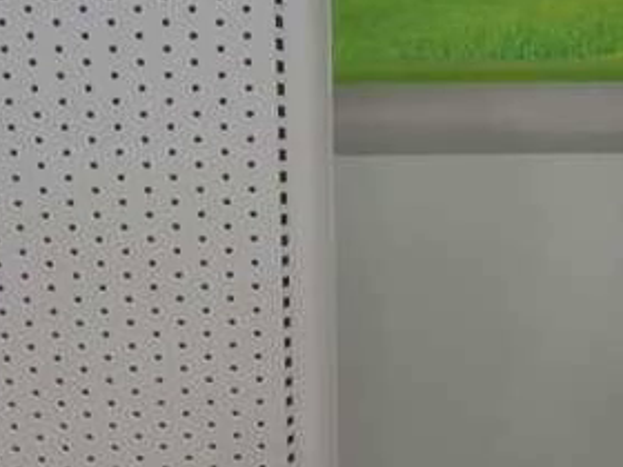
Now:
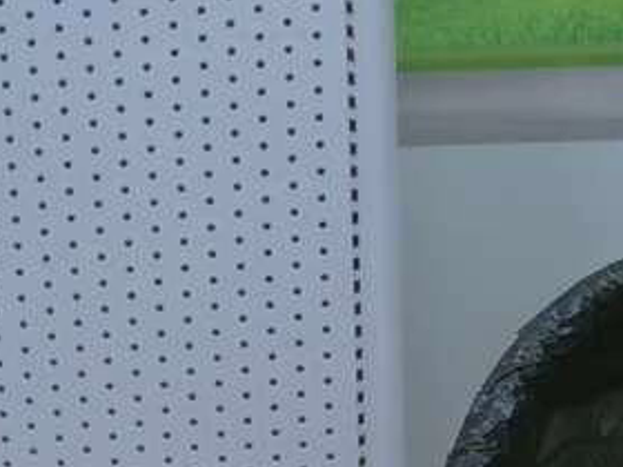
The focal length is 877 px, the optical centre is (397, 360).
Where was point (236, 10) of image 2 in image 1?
[177, 116]
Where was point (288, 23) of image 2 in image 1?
[225, 128]
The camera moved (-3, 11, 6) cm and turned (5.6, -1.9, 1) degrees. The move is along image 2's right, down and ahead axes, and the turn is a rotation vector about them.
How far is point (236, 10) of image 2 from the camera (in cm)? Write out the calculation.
Match in image 1: (177, 116)
Lens distortion: small
Corrected for the turn = (177, 116) rotated by (-5.6, 1.9, -1) degrees = (209, 211)
Parallax in y = 211 - 10 = 201 px
Pixels from centre = 211 - 360 = -149 px
Depth = (focal length · move down - pixels from centre · move ahead) / parallax = (877 · 11 - (-149) · 6) / 201 = (9647 - (-894)) / 201 = 10541 / 201 = 52.4 cm
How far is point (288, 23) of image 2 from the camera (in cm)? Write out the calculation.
Match in image 1: (225, 128)
Lens distortion: small
Corrected for the turn = (225, 128) rotated by (-5.6, 1.9, -1) degrees = (255, 221)
Parallax in y = 221 - 23 = 198 px
Pixels from centre = 221 - 360 = -139 px
Depth = (focal length · move down - pixels from centre · move ahead) / parallax = (877 · 11 - (-139) · 6) / 198 = (9647 - (-834)) / 198 = 10481 / 198 = 52.9 cm
